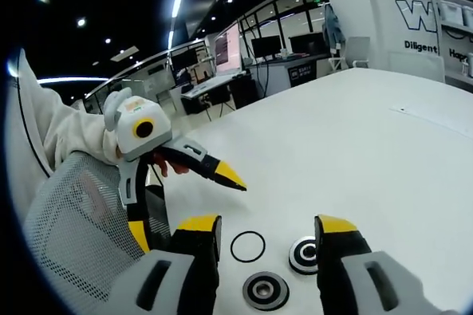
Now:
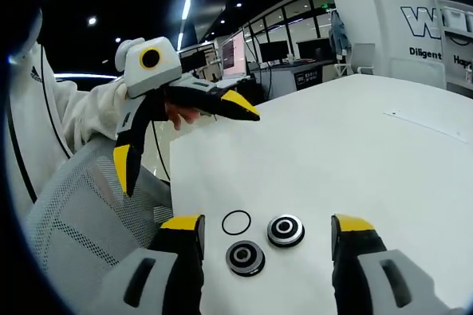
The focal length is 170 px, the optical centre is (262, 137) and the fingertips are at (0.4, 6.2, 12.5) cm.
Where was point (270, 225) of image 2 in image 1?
[292, 250]
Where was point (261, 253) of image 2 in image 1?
[285, 286]
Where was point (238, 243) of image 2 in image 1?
[256, 275]
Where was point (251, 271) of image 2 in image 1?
[273, 307]
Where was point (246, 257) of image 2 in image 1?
[268, 292]
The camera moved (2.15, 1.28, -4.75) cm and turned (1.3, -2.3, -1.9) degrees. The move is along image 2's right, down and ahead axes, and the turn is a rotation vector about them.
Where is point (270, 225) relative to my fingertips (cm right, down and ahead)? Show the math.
In image 1: (292, 250)
Lens distortion: too large to triangulate
Depth by eye ≈ 18.2 cm
Right of the camera ≈ 1.0 cm
Down from the camera ≈ 10.3 cm
From the fingertips = (right, down, depth) − fingertips = (1.0, 10.3, 18.2) − (0.4, 6.2, 12.5) = (0.6, 4.1, 5.7) cm
Would the fingertips close on that exact spot? no
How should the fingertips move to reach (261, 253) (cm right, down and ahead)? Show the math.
In image 1: (285, 286)
Lens distortion: too large to triangulate
Depth by eye ≈ 15.2 cm
Right of the camera ≈ -0.2 cm
Down from the camera ≈ 12.5 cm
From the fingertips = (right, down, depth) − fingertips = (-0.2, 12.5, 15.2) − (0.4, 6.2, 12.5) = (-0.6, 6.3, 2.7) cm
Would the fingertips close on that exact spot? no
